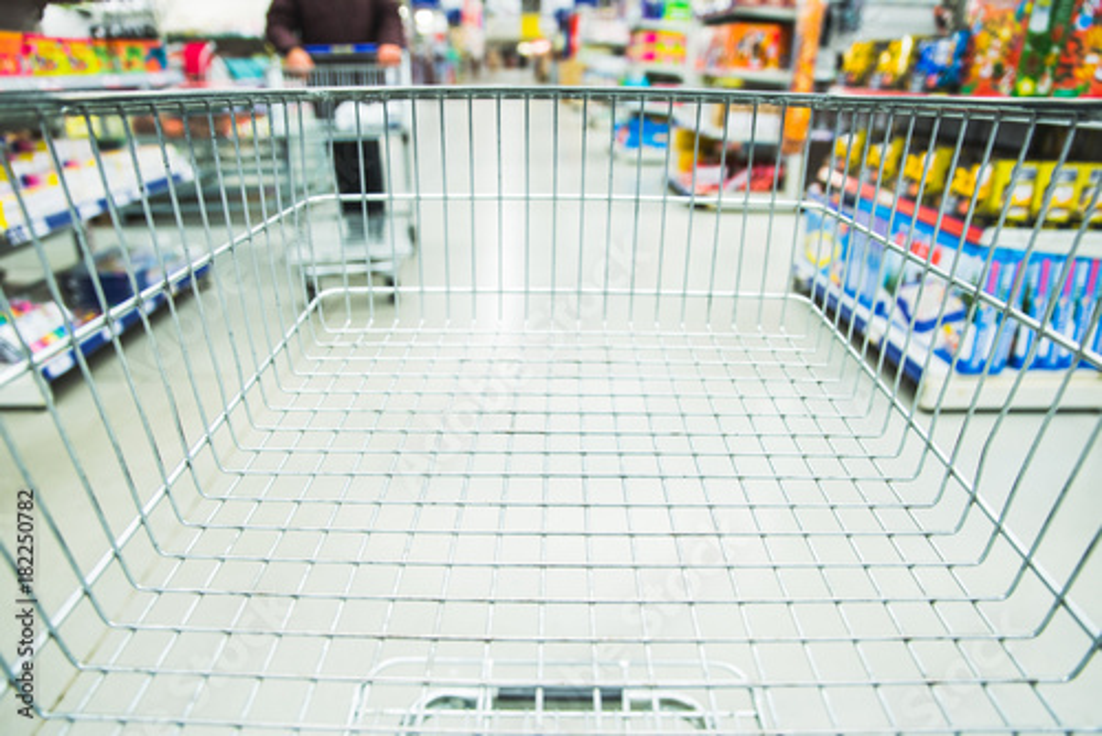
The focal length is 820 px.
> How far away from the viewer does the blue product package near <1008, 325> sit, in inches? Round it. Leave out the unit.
75
